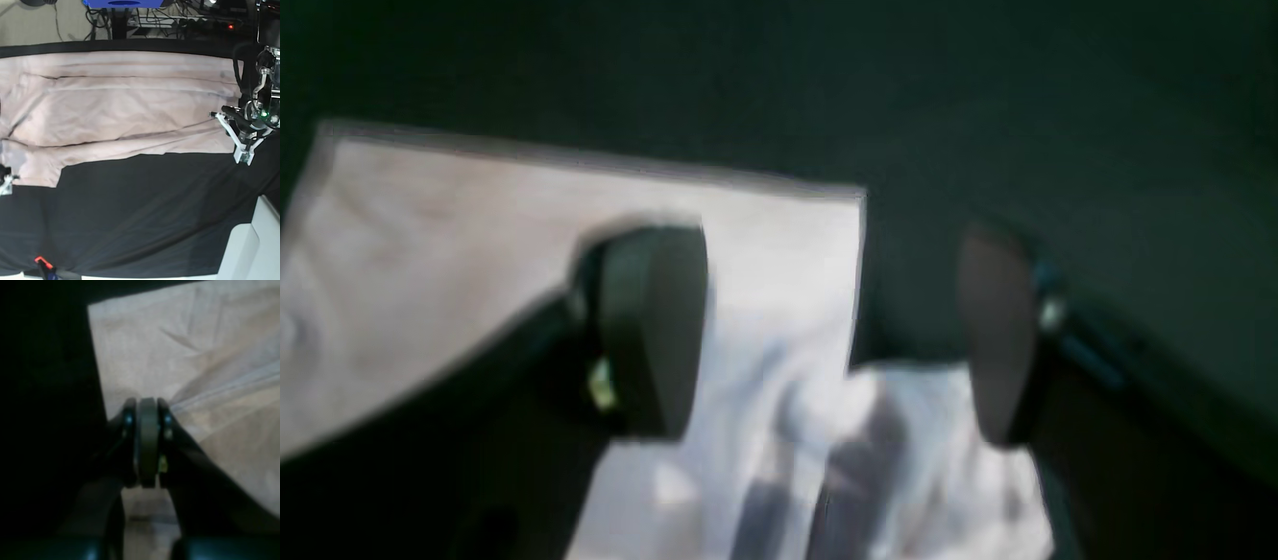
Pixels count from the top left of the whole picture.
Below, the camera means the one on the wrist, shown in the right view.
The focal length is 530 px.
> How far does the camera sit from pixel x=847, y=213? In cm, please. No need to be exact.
19
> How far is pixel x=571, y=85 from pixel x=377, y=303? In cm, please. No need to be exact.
9
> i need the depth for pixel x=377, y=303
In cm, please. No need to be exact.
17
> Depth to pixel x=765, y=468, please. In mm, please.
186
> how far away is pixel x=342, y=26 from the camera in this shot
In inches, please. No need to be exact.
7
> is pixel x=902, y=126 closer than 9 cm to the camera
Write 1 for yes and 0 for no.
0
